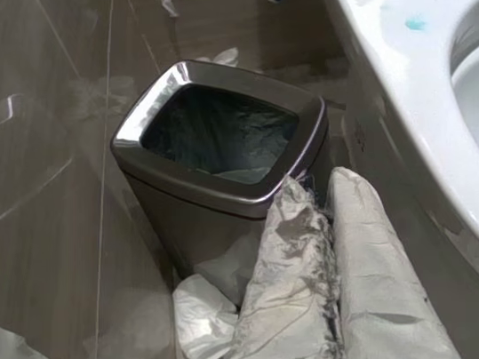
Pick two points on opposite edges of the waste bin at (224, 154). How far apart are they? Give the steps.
Real size ≈ 23.8 cm
Endpoints: (160, 239), (279, 82)
Apparent size = √((279 − 160)² + (239 − 82)²) = 197 px
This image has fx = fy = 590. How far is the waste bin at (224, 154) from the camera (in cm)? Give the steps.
Distance = focal length × real size ÷ apparent size = 590 × 23.8 ÷ 197 = 71.3 cm
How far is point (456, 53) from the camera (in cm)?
53.5
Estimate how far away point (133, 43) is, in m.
0.958
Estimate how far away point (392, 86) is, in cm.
49.5
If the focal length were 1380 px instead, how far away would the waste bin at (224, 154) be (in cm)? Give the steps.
Distance = focal length × real size ÷ apparent size = 1380 × 23.8 ÷ 197 = 166.7 cm
